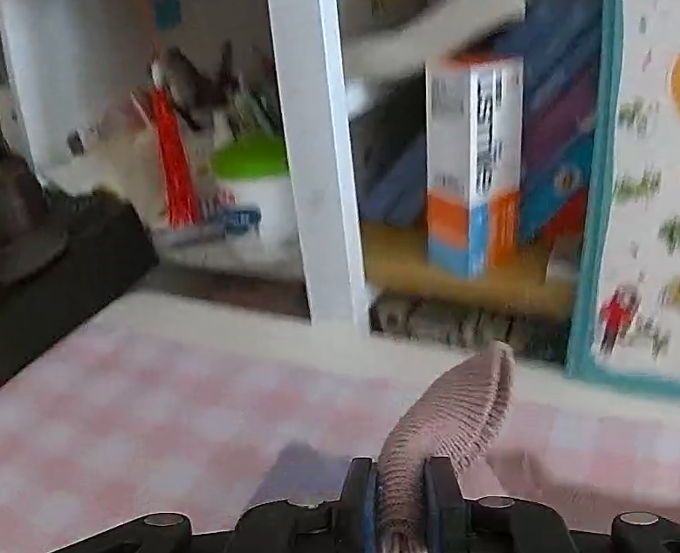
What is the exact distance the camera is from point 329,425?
15.01 inches

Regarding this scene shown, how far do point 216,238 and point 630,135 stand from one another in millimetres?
401

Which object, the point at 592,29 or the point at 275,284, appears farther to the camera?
the point at 275,284

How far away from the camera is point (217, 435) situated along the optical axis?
383 mm

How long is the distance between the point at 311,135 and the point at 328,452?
19.9 centimetres

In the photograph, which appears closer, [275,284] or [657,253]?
[657,253]

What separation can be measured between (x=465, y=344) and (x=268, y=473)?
0.583ft

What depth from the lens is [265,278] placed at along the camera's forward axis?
0.570 m

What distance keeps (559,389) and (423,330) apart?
4.66 inches

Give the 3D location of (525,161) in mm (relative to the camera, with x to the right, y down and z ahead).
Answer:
(127, -81, 436)

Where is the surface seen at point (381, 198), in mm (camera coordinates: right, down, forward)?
(30, -58, 486)

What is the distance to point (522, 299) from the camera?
0.420 metres

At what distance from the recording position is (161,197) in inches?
25.67

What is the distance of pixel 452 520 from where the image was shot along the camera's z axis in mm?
95

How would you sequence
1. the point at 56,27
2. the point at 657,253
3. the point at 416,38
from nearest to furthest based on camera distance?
1. the point at 657,253
2. the point at 416,38
3. the point at 56,27

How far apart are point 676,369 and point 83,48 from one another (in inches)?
27.18

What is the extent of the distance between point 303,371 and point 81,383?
0.165 meters

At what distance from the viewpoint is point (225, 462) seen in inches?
14.21

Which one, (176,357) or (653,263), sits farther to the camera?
(176,357)

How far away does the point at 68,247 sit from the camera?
52.3 centimetres

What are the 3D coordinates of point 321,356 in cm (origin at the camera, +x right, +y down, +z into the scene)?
(-1.3, 5.5, 44.7)

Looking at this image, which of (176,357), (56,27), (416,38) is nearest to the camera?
(416,38)

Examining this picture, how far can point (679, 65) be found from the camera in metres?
0.323
